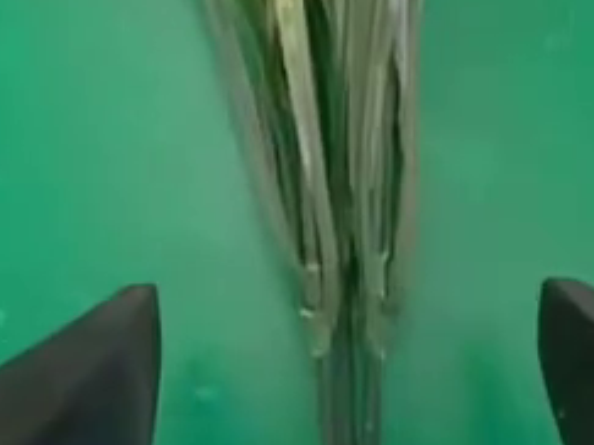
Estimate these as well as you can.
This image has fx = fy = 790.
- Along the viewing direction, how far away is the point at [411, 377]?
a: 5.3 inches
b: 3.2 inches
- a
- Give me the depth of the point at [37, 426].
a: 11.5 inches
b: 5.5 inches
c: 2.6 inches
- c
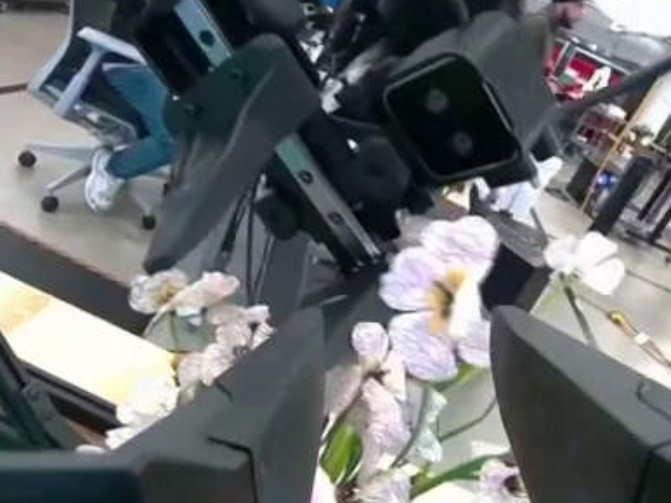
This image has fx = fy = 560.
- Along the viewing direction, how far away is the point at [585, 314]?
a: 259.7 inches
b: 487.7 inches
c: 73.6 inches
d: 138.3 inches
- d
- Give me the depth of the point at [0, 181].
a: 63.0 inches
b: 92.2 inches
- b
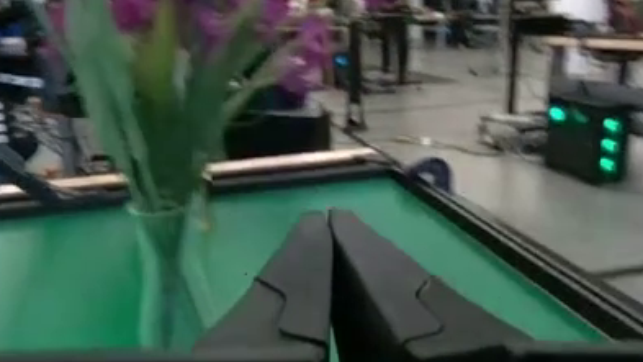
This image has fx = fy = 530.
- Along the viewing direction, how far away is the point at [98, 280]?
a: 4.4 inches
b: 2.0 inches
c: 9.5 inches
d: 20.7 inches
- d
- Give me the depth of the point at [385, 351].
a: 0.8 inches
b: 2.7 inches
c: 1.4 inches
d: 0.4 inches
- b
